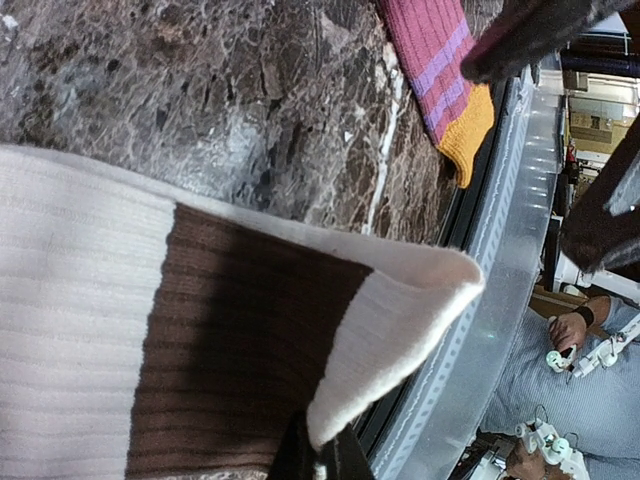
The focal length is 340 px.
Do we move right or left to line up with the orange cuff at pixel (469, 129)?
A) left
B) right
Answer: B
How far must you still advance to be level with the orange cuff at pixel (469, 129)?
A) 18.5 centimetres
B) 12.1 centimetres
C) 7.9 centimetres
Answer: B
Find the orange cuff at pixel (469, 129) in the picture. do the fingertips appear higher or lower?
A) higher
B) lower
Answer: B
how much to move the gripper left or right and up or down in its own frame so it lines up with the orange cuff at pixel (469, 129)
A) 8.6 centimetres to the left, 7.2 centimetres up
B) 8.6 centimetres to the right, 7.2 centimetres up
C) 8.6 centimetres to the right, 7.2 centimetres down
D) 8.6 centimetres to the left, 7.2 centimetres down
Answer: B
